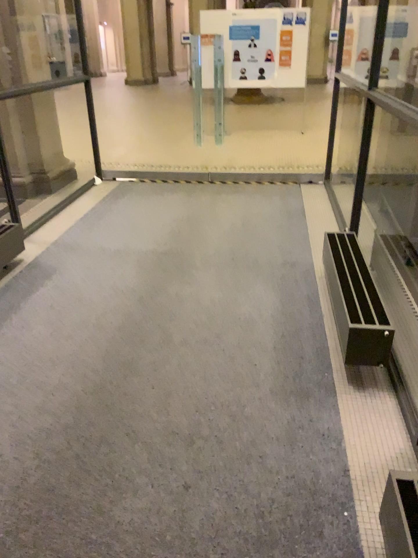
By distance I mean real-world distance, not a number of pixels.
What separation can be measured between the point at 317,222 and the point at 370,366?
2.07 meters

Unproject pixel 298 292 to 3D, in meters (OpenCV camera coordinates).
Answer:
(0.58, 0.12, 2.95)

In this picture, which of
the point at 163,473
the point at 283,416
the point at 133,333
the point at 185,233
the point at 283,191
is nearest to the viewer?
the point at 163,473

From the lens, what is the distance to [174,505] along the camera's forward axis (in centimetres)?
162

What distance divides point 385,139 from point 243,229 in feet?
5.25

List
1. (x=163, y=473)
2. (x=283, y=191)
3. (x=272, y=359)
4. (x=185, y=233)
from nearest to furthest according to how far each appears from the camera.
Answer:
(x=163, y=473)
(x=272, y=359)
(x=185, y=233)
(x=283, y=191)

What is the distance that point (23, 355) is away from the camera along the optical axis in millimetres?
2434

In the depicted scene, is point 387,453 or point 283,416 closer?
point 387,453

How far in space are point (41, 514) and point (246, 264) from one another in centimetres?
217

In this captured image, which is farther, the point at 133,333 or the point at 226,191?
the point at 226,191

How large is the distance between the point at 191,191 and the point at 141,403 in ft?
10.6

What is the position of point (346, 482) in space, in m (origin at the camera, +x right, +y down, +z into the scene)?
(0.50, 0.76, 1.68)

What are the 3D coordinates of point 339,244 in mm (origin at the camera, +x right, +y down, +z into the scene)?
(834, -182, 2926)

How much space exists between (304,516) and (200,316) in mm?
1358

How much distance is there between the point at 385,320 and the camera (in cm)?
214

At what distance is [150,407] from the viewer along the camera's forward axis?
2059mm

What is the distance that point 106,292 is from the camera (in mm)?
3027

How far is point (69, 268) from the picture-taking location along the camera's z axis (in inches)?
132

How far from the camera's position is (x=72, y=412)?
204cm

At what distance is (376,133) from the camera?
434cm

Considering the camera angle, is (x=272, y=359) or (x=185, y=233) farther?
(x=185, y=233)

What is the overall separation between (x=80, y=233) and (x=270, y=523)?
301cm

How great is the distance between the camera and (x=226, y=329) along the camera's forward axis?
2.61 metres
